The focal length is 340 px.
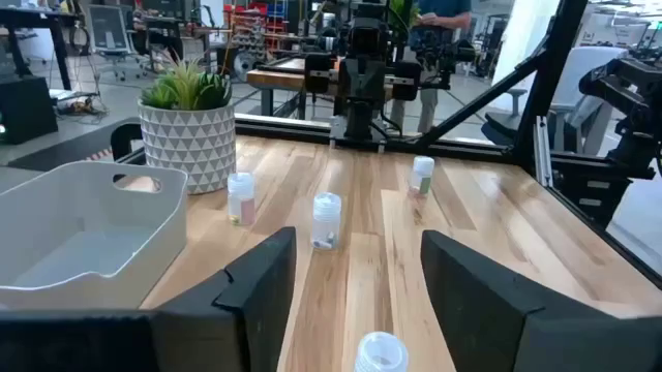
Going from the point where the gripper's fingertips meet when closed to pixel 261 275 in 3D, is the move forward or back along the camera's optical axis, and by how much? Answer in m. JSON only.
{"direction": "back", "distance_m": 0.037}

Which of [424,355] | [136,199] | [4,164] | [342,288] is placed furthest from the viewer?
[4,164]

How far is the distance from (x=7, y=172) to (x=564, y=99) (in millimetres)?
3860

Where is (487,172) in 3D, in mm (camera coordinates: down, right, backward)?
(-35, 324, -701)

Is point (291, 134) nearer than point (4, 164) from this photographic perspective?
Yes

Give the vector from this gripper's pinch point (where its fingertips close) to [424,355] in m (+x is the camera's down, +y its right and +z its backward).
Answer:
(0.123, 0.067, -0.173)

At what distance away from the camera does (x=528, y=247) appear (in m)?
0.449

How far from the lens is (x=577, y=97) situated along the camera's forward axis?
1973 mm

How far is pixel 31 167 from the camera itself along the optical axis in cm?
254.5

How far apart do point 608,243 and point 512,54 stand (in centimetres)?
382.8

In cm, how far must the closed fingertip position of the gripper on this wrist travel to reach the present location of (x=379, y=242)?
33.0

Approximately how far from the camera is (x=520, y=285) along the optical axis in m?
0.069

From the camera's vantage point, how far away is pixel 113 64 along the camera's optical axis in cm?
453.8

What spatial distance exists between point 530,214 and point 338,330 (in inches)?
15.80

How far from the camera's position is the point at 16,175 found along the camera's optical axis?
7.953ft

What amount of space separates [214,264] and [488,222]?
1.278 ft

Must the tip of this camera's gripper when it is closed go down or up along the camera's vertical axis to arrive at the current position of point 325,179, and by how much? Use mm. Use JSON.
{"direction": "up", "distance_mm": 36}

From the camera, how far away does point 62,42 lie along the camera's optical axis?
13.121ft

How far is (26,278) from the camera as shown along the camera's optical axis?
316 millimetres

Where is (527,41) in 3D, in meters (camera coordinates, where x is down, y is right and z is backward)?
(-1.564, 2.056, -3.523)

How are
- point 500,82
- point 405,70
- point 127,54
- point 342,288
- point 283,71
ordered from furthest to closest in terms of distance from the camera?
point 127,54 > point 283,71 > point 500,82 > point 405,70 > point 342,288

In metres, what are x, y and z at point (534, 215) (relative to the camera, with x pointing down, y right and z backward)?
(0.043, 0.323, -0.535)

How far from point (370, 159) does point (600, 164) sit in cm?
49.2

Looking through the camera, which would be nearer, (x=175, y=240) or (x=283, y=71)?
(x=175, y=240)

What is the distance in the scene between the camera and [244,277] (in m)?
0.071

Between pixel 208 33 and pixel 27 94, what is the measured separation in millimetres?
2116

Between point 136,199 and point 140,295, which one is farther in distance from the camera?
point 136,199
